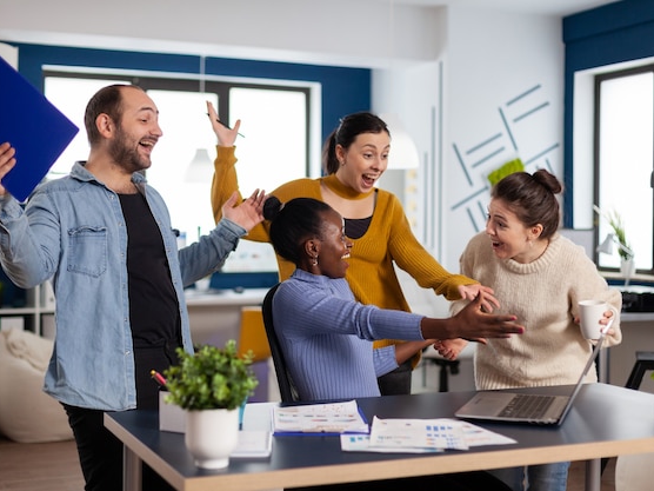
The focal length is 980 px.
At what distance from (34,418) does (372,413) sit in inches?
154

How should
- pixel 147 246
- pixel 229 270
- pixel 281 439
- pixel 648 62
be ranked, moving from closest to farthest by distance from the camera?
pixel 281 439, pixel 147 246, pixel 648 62, pixel 229 270

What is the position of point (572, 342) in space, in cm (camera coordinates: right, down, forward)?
(73, 29, 287)

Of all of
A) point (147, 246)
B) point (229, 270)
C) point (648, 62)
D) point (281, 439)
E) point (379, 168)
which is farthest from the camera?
point (229, 270)

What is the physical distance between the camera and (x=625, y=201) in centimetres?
648

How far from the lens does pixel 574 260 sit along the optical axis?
2.90 meters

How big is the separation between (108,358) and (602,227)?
189 inches

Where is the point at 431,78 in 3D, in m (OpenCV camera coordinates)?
(0.71, -1.14, 6.67)

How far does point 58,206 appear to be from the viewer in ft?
8.19

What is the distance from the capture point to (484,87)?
21.4ft

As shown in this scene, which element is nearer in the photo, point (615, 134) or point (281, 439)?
point (281, 439)

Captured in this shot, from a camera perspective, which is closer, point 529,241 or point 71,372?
point 71,372

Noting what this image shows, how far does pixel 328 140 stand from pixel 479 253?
2.25ft

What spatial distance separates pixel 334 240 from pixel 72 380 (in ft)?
2.45

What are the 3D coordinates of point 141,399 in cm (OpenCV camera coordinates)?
(-48, 40, 251)

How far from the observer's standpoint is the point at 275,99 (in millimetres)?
7616

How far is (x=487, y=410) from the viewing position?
233 cm

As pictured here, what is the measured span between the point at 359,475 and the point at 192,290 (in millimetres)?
5246

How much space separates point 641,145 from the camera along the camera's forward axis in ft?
20.7

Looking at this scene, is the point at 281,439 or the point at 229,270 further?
the point at 229,270

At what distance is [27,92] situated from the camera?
2.37 metres

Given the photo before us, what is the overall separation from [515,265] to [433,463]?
1136 mm

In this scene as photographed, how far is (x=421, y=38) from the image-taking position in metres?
6.54
